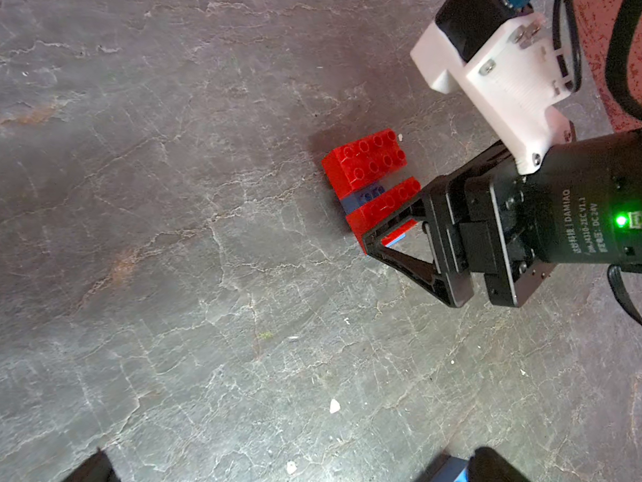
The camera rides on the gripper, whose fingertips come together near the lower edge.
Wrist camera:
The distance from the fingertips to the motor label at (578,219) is 17.0 centimeters.
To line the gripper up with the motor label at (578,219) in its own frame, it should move 13.5 centimeters right and 2.8 centimeters up.
